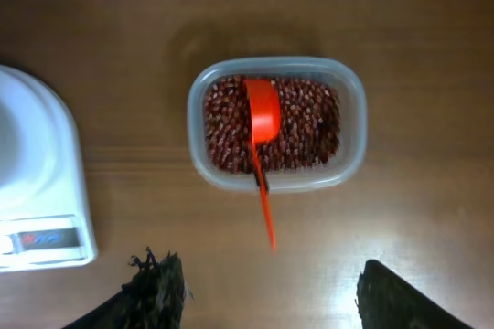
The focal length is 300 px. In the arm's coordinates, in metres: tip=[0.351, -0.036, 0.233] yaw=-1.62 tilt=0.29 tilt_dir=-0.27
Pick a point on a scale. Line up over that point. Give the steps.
Scale: at (38, 228)
Going straight down, the gripper lands at: (263, 172)
Offset right in the image: about -0.247 m
Offset up in the image: about -0.071 m
Image right, in the arm's axes = (cos(yaw), sin(yaw)) = (cos(-1.62), sin(-1.62)) = (-0.049, -0.999)
Image up, in the arm's axes = (-sin(yaw), cos(yaw)) = (0.999, -0.049)
Move = offset right * image right + offset up * image up = -0.247 * (-0.049, -0.999) + (-0.071) * (0.999, -0.049) = (-0.059, 0.250) m
Target = tip + move = (0.351, -0.036) + (-0.059, 0.250) = (0.292, 0.214) m
Length of the move = sqrt((-0.059)^2 + 0.250^2) = 0.257 m
Lined up before moving (within 0.02 m)? 0.257 >= 0.02, so no
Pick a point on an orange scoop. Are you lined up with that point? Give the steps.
Orange scoop: at (264, 101)
Going straight down, the gripper lands at: (263, 172)
Offset right in the image: about 0.001 m
Offset up in the image: about 0.064 m
Image right, in the arm's axes = (cos(yaw), sin(yaw)) = (cos(-1.62), sin(-1.62)) = (-0.049, -0.999)
Image up, in the arm's axes = (-sin(yaw), cos(yaw)) = (0.999, -0.049)
Move = offset right * image right + offset up * image up = 0.001 * (-0.049, -0.999) + 0.064 * (0.999, -0.049) = (0.064, -0.004) m
Target = tip + move = (0.351, -0.036) + (0.064, -0.004) = (0.415, -0.040) m
Length of the move = sqrt(0.064^2 + (-0.004)^2) = 0.064 m
Lined up (within 0.02 m)? 0.064 >= 0.02, so no
